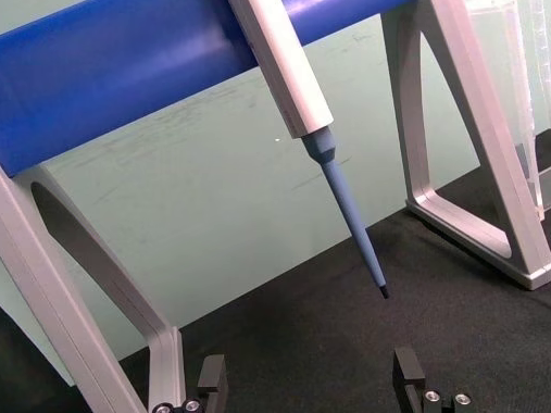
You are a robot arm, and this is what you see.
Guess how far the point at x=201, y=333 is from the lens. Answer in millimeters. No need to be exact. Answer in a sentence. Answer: I'd estimate 405 mm.
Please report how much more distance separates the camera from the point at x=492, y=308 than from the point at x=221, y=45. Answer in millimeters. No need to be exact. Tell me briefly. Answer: Something like 55 mm.
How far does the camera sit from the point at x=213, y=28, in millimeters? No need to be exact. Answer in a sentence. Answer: It's 231 mm away.
